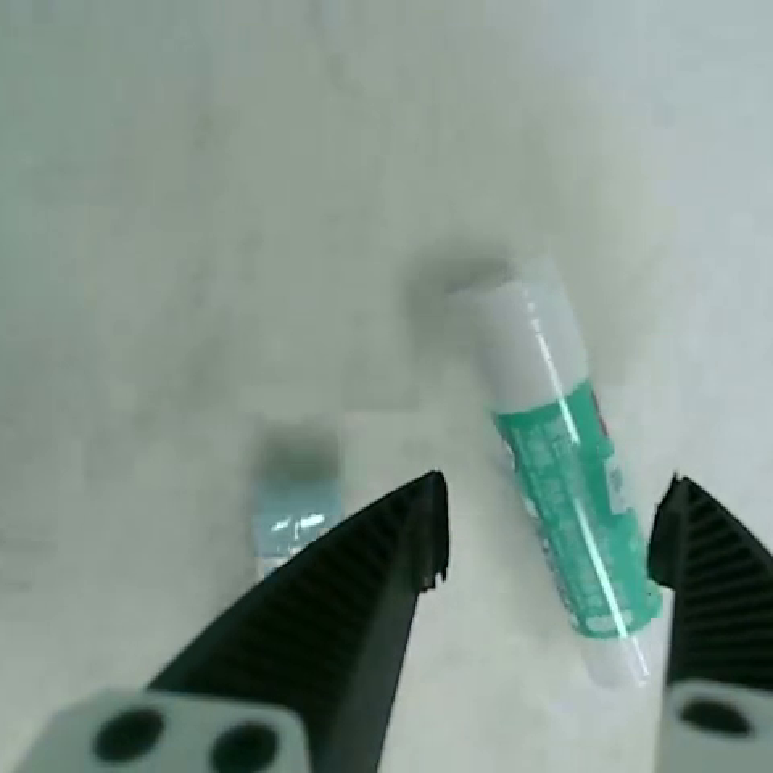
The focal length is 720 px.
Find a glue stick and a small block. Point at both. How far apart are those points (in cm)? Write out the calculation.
Glue stick: pixel (543, 405), depth ≈ 12.8 cm
Small block: pixel (297, 519), depth ≈ 12.7 cm
Difference in the image plane ≈ 4.8 cm
Depth difference = 12.8 − 12.7 = 0.1 cm
Total distance = √(difference in the image plane² + depth difference²) = √(4.8² + 0.1²) = 4.8 cm
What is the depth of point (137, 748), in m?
0.07
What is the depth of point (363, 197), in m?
0.13
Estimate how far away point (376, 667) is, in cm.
9.6
